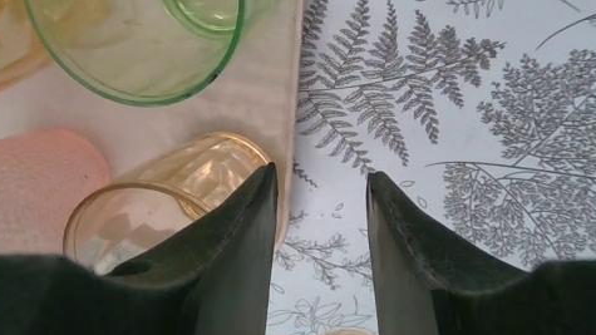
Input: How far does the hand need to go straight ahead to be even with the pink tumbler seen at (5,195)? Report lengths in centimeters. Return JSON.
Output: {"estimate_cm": 1.9}
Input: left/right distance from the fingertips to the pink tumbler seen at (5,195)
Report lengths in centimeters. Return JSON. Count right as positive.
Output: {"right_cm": -12.6}
